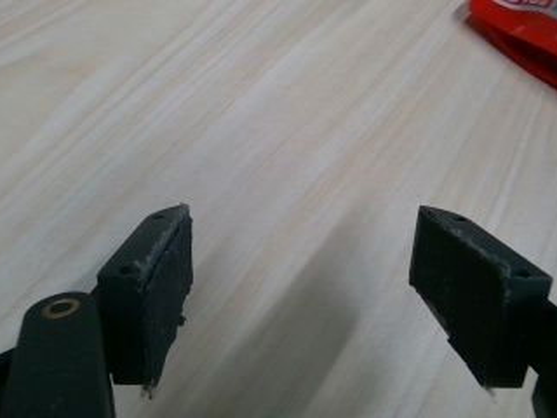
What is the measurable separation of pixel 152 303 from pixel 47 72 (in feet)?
0.384

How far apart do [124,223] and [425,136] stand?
0.398ft

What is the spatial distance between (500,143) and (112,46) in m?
0.166

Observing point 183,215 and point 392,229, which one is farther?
point 392,229

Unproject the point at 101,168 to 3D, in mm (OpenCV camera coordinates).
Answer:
(-60, -14, 127)

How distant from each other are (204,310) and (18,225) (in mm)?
63

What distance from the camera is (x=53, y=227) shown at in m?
0.116

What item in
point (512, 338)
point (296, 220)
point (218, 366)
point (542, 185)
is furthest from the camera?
point (542, 185)

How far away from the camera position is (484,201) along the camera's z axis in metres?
0.150

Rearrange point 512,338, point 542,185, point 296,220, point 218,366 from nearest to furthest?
point 512,338
point 218,366
point 296,220
point 542,185

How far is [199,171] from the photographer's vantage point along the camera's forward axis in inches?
5.23

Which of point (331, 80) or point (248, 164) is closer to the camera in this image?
point (248, 164)

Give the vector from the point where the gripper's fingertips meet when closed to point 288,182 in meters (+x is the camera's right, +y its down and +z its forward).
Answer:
(-0.004, -0.017, 0.024)

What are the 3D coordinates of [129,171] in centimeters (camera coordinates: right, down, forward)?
(-5.1, -1.3, 12.8)

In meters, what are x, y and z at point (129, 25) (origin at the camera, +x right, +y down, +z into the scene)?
(-0.061, -0.075, 0.153)

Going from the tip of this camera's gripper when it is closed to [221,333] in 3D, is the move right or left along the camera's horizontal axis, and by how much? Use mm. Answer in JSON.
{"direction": "left", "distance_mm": 24}

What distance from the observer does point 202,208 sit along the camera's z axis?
0.128 meters

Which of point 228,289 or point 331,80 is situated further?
point 331,80

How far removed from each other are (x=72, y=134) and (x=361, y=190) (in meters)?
0.105

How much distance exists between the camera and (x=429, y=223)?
0.088m

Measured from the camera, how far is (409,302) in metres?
0.128

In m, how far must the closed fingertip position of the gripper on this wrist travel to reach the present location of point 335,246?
0.022

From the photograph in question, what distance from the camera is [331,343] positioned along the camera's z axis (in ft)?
0.386

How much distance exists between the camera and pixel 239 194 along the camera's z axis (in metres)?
0.132

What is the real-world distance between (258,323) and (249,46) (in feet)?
0.371

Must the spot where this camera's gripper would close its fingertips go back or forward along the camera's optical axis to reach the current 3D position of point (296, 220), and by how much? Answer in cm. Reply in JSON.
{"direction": "forward", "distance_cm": 1.8}

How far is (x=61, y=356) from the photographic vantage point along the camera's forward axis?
5.1 cm
